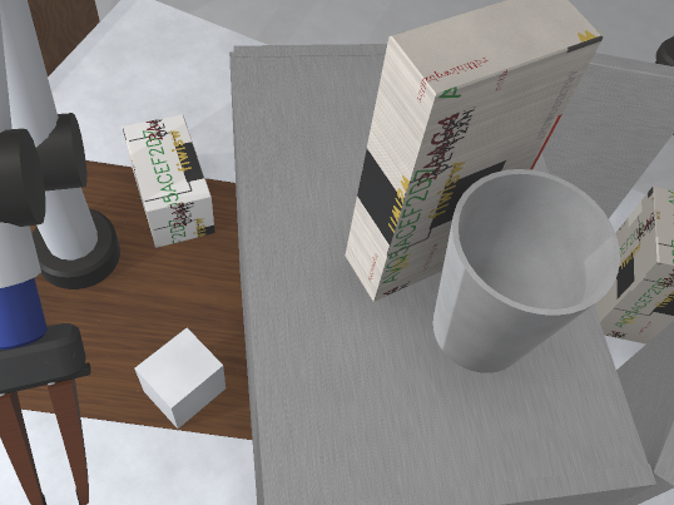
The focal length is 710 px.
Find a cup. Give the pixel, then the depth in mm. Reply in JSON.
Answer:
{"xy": [525, 262], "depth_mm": 411}

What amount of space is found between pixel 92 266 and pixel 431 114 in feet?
1.820

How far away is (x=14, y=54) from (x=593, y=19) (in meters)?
1.896

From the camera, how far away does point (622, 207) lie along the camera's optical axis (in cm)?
90.7

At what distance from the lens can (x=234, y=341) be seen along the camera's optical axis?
2.500ft

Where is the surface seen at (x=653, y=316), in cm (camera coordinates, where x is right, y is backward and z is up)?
(34.0, -75.4, -6.9)

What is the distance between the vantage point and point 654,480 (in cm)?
39.1

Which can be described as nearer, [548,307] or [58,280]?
[548,307]

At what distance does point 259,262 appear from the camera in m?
0.440

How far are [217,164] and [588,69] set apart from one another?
471mm

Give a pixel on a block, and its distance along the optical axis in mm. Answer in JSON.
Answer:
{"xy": [182, 377], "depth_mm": 671}

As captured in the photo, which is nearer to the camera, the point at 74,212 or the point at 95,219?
the point at 74,212

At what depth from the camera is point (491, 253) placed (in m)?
0.414

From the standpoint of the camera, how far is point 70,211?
2.272ft

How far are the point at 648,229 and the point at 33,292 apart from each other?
56.7 cm

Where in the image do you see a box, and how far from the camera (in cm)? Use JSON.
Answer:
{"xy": [459, 124], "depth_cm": 30.8}

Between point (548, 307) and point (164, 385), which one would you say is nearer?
point (548, 307)

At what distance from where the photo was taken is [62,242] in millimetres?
726

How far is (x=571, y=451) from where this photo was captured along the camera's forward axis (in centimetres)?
39.6

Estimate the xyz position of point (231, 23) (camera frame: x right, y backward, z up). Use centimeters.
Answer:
(-28.4, -192.6, 61.5)
